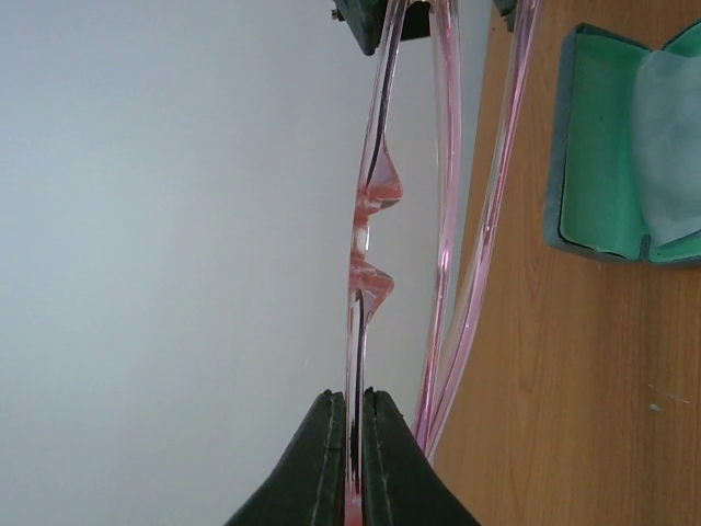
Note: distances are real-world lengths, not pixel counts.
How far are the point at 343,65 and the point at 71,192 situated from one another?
0.44 metres

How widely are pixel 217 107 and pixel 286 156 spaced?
0.406ft

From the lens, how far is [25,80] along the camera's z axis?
585 millimetres

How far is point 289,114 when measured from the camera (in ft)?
2.14

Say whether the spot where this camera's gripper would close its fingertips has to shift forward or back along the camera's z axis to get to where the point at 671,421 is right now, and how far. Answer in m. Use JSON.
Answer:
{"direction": "forward", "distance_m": 0.156}

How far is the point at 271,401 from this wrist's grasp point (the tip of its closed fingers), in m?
0.51

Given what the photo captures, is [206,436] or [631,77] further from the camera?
[206,436]

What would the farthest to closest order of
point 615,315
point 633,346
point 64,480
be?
point 64,480 → point 615,315 → point 633,346

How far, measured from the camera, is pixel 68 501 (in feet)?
1.67

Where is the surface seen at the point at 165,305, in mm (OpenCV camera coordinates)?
(-242, 54, 570)

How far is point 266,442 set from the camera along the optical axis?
56.5 cm

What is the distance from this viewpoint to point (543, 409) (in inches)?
14.56

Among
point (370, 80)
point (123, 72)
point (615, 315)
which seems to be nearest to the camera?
point (615, 315)

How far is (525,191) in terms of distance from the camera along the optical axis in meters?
0.48

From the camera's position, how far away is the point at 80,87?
0.60 meters

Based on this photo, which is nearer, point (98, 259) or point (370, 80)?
point (98, 259)

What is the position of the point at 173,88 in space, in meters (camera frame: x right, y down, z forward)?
(-0.254, -0.258, 0.624)

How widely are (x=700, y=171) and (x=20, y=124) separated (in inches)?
29.04

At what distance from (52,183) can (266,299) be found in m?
0.33

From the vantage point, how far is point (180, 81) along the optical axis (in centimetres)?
62.8

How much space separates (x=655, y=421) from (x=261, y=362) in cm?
44.5

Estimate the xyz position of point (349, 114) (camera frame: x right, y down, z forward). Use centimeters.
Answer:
(0.5, -23.5, 67.3)

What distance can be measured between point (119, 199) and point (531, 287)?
1.742 ft

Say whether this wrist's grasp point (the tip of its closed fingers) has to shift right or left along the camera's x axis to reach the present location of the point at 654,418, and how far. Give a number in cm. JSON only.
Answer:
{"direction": "right", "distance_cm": 18.9}

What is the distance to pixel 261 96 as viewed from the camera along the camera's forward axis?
0.65 meters

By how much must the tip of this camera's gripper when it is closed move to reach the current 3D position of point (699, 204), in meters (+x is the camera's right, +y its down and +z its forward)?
(0.202, -0.069, 0.149)

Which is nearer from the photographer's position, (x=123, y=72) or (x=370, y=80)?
(x=123, y=72)
